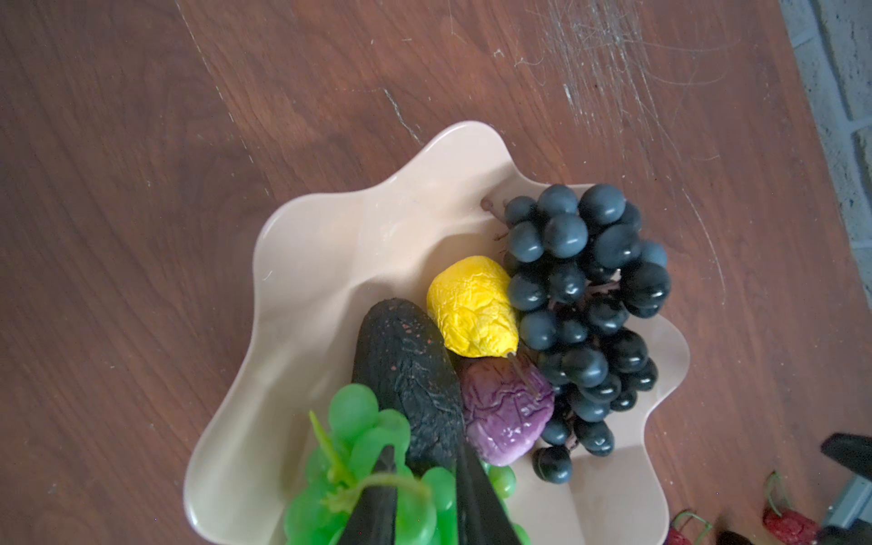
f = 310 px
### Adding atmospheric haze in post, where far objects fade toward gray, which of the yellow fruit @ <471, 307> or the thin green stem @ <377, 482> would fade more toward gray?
The yellow fruit.

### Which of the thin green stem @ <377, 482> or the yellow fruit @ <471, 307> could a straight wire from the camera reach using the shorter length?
The thin green stem.

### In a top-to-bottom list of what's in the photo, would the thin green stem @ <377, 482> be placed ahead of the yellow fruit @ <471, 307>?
No.

